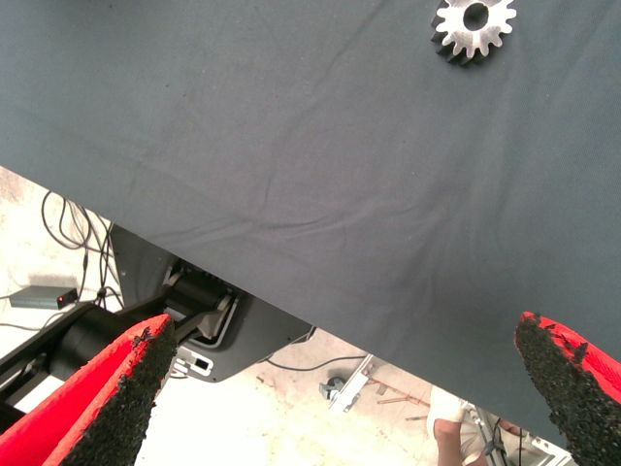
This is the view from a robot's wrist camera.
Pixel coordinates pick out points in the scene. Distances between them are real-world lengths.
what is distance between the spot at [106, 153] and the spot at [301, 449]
Approximately 138.7 cm.

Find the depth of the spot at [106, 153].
Depth: 33.3 cm.

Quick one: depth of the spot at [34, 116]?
33.1 cm from the camera.

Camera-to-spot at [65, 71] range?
Depth: 32.0 cm.

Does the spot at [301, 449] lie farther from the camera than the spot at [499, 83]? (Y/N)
Y

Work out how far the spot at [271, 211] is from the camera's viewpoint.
33.2 cm.

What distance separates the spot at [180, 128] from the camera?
Depth: 32.2 cm.

